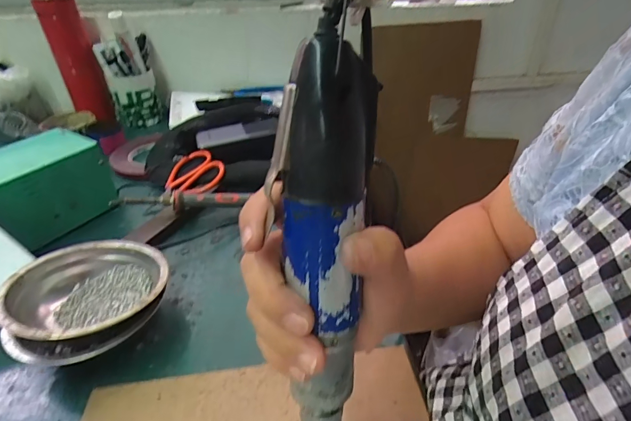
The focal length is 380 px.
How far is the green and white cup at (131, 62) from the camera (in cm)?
68.9
